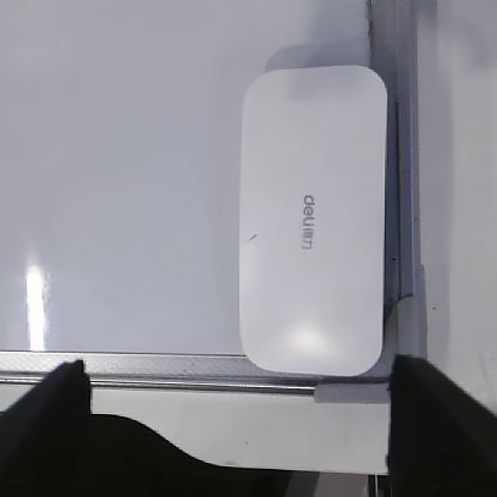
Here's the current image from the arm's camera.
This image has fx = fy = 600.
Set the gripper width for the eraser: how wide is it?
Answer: around 7 centimeters
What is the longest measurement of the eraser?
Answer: around 15 centimeters
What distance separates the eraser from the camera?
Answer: around 28 centimeters
